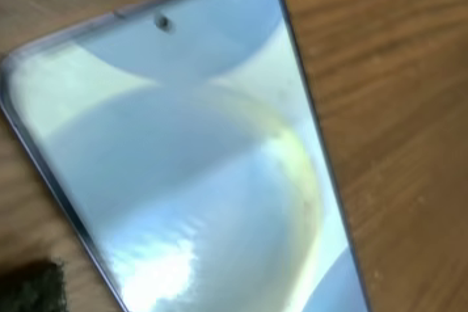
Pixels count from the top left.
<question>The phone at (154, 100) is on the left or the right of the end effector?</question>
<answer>left</answer>
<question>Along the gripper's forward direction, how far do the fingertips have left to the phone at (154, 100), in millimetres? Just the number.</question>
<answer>23</answer>
